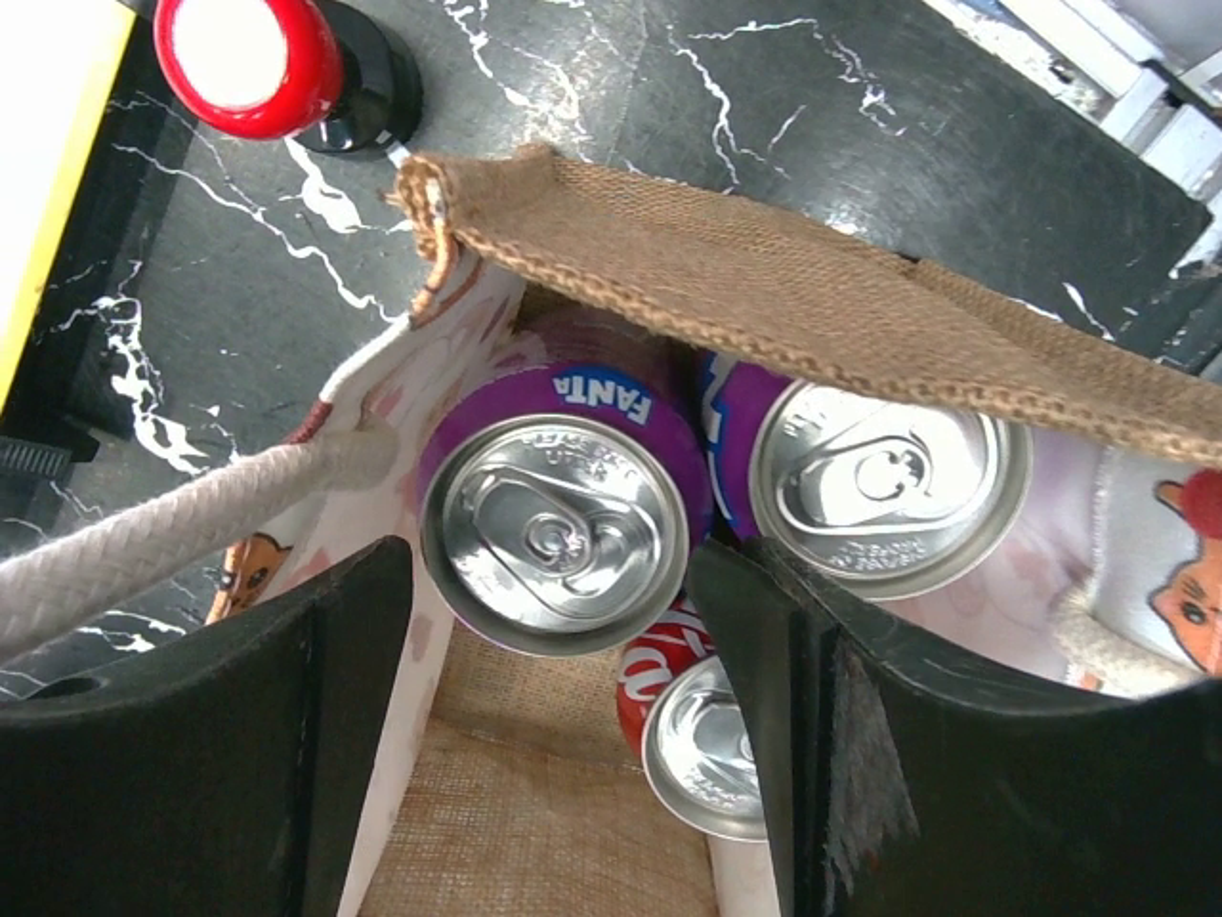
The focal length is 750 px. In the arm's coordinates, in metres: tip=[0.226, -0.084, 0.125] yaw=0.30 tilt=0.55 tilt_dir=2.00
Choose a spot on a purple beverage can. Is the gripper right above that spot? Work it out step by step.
Purple beverage can: pixel (566, 495)
Where the gripper would land: (571, 549)
Gap right in the image: about -0.002 m
Gap up in the image: about 0.011 m
Image right, in the arm's axes = (cos(yaw), sin(yaw)) = (cos(0.30), sin(0.30)) = (0.955, 0.296)
Image up, in the arm's axes = (-sin(yaw), cos(yaw)) = (-0.296, 0.955)
Move = gap right * image right + gap up * image up = -0.002 * (0.955, 0.296) + 0.011 * (-0.296, 0.955) = (-0.005, 0.010) m
Target = tip + move = (0.226, -0.084) + (-0.005, 0.010) = (0.221, -0.074) m
Length of the move = sqrt((-0.005)^2 + 0.010^2) = 0.011 m
Lined up (within 0.02 m)? 0.011 < 0.02, so yes
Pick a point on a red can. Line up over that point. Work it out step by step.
Red can: pixel (676, 640)
Where the gripper would land: (571, 549)
Gap right in the image: about 0.021 m
Gap up in the image: about -0.025 m
Image right, in the arm's axes = (cos(yaw), sin(yaw)) = (cos(0.30), sin(0.30)) = (0.955, 0.296)
Image up, in the arm's axes = (-sin(yaw), cos(yaw)) = (-0.296, 0.955)
Move = gap right * image right + gap up * image up = 0.021 * (0.955, 0.296) + (-0.025) * (-0.296, 0.955) = (0.027, -0.018) m
Target = tip + move = (0.226, -0.084) + (0.027, -0.018) = (0.253, -0.102) m
Length of the move = sqrt(0.027^2 + (-0.018)^2) = 0.032 m
Already lined up (within 0.02 m)? 0.032 >= 0.02, so no
